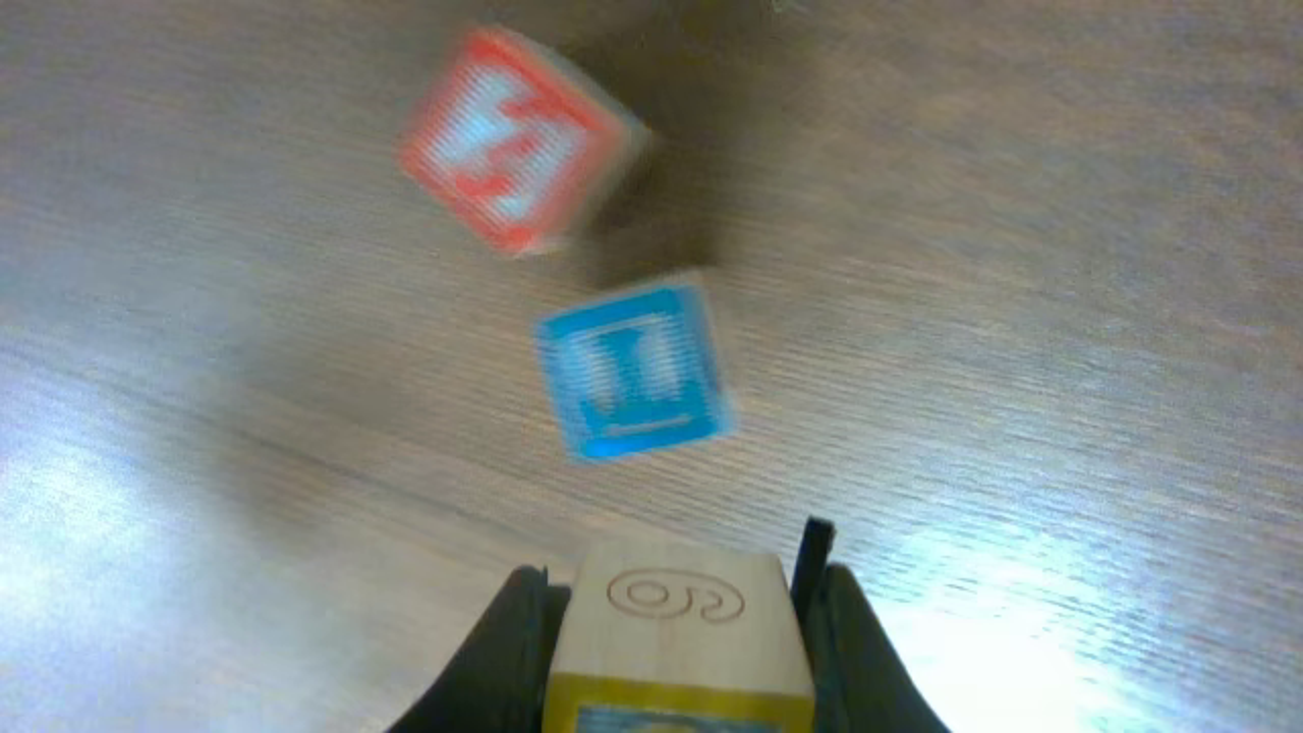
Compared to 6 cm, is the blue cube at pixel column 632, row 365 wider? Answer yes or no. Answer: no
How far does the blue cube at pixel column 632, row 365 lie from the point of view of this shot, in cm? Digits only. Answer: 12.4
